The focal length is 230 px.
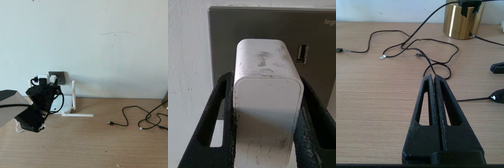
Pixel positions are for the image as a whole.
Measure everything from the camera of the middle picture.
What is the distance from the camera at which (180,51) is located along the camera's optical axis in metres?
0.164

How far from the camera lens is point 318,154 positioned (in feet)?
0.249

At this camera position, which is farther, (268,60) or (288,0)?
(288,0)

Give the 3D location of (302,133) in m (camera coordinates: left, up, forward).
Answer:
(-0.020, -0.020, 0.093)

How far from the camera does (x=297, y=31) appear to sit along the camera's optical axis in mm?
149

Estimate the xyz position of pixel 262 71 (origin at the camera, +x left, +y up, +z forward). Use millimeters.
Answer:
(-4, 5, 95)

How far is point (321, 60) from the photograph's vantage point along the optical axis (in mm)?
159

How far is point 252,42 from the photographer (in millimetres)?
124

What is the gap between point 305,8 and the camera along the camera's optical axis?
14.9 cm

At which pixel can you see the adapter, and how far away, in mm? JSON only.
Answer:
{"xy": [267, 107], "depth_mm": 98}

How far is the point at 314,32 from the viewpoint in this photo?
0.150 m

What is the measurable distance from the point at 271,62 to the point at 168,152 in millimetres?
167

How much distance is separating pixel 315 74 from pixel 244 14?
0.213ft

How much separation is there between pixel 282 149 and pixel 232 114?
0.106 ft

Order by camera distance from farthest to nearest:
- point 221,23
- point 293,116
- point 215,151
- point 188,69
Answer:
point 188,69
point 221,23
point 293,116
point 215,151

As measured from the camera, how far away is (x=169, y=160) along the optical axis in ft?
0.741

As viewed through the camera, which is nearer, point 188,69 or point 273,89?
point 273,89

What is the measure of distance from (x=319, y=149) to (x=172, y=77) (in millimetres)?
132

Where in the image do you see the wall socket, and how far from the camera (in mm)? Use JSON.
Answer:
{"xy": [325, 41], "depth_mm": 153}
